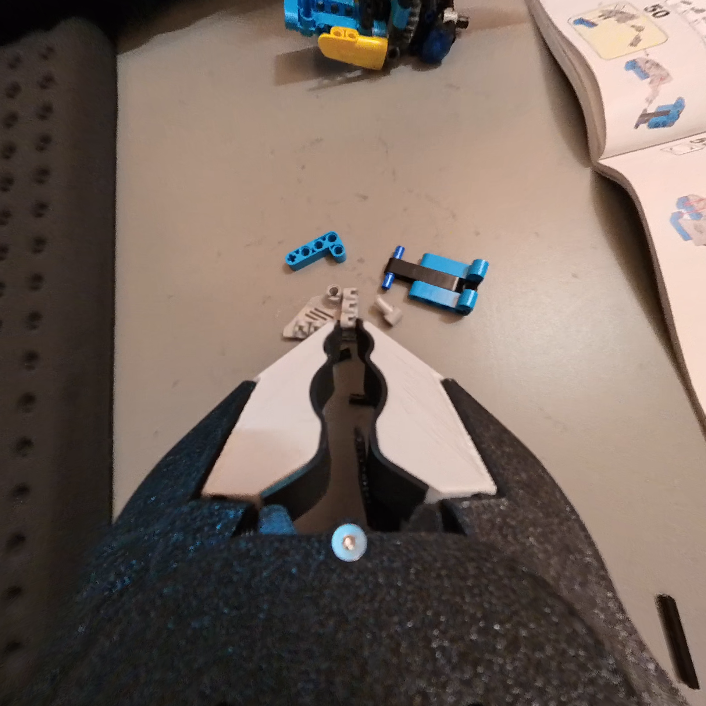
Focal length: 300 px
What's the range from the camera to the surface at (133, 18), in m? 0.209 m
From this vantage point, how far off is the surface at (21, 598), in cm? 13.2 cm
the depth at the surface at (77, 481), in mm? 145 mm
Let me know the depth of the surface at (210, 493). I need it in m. 0.064 m
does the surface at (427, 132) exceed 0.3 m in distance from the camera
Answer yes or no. no
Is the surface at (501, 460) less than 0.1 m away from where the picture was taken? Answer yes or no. yes
